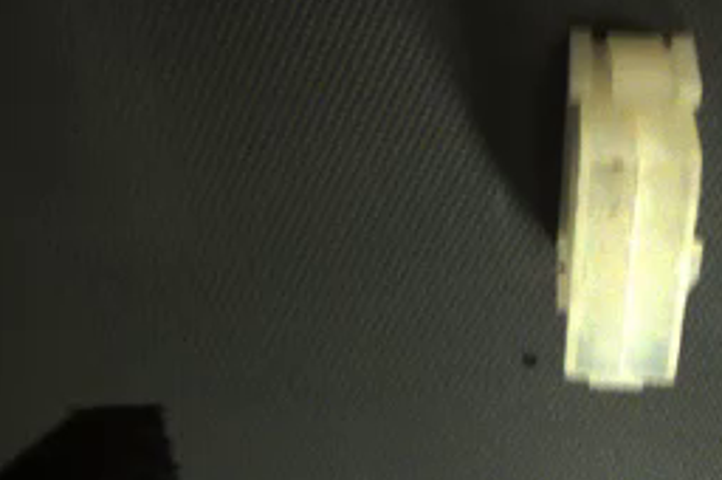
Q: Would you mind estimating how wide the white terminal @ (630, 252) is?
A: 0.5 inches
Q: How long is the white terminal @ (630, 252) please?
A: 1.3 inches
